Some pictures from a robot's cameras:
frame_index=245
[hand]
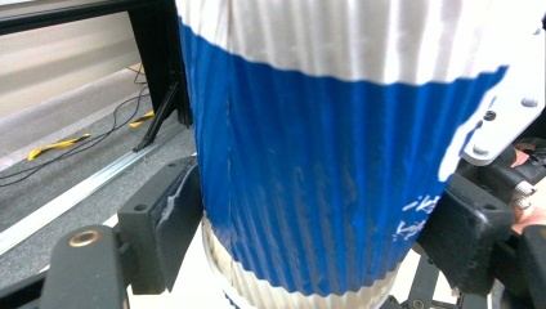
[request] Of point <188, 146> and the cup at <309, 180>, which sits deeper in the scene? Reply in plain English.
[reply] Between point <188, 146> and the cup at <309, 180>, the object deeper in the scene is point <188, 146>.
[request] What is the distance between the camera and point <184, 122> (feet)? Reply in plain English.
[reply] The distance between the lens and point <184, 122> is 5.8 feet.
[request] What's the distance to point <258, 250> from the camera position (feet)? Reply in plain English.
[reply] Point <258, 250> sits 0.2 feet from the camera.
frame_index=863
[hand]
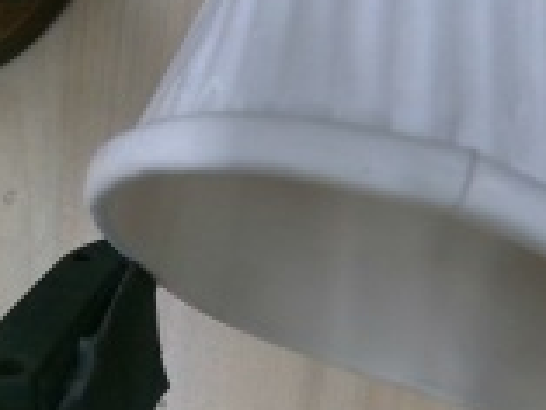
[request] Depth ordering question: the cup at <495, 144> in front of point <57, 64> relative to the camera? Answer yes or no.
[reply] Yes
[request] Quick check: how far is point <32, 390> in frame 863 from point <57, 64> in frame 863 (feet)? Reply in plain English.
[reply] Point <32, 390> in frame 863 and point <57, 64> in frame 863 sit about 0.5 feet from each other.
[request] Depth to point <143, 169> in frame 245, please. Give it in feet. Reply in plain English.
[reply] The z-distance from the camera to point <143, 169> in frame 245 is 4.8 feet.
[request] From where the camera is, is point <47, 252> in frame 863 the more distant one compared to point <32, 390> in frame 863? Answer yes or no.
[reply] Yes
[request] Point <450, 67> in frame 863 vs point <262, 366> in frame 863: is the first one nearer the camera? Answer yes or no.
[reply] Yes
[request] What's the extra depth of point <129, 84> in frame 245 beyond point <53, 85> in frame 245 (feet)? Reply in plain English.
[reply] The depth gap between point <53, 85> in frame 245 and the farther point <129, 84> in frame 245 is 1.7 feet.
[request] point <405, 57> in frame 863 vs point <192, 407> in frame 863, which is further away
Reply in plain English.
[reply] Of point <405, 57> in frame 863 and point <192, 407> in frame 863, the more distant from the viewpoint is point <192, 407> in frame 863.
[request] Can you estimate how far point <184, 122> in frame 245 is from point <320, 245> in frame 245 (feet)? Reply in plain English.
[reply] The direct distance between point <320, 245> in frame 245 and point <184, 122> in frame 245 works out to 6.0 feet.
